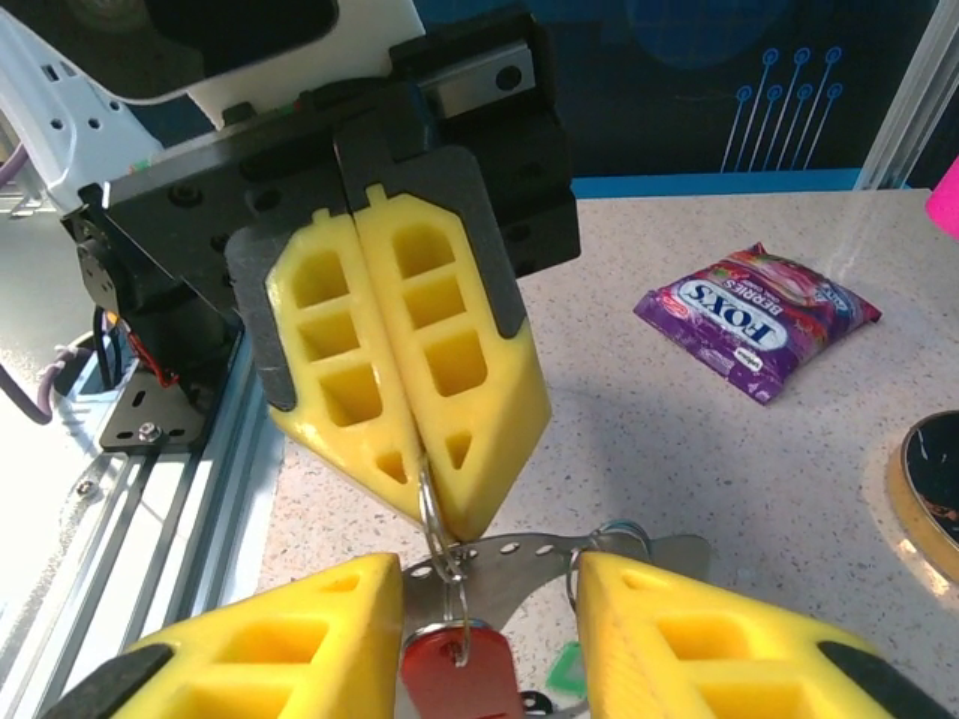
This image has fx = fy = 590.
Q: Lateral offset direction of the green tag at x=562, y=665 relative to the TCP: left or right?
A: That's right.
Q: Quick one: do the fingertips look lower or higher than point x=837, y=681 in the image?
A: The fingertips are higher in the image.
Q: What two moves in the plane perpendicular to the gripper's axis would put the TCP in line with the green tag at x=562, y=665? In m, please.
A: Go 0.039 m to the right and 0.196 m down.
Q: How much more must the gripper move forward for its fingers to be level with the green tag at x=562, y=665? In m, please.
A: 0.131 m ahead.
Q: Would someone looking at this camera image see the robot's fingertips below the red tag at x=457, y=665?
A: No.
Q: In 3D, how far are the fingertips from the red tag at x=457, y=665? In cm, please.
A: roughly 2.8 cm
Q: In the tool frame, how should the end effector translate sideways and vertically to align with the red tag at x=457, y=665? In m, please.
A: In gripper coordinates, pointing the fingers straight at the red tag at x=457, y=665 calls for a shift of 0.006 m to the left and 0.027 m down.
